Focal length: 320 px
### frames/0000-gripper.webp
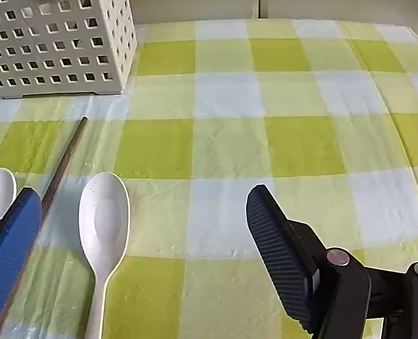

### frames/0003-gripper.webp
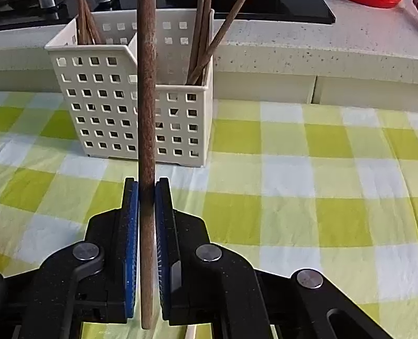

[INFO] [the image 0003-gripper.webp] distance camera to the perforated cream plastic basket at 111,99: 0.29 m
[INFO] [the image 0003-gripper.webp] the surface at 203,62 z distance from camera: 0.29 m
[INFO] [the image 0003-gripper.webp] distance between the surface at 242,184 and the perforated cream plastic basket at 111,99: 0.16 m
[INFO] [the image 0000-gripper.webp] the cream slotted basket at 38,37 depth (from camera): 0.22 m
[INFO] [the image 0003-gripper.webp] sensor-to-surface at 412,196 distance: 0.32 m
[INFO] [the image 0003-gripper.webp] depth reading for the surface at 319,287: 0.07 m
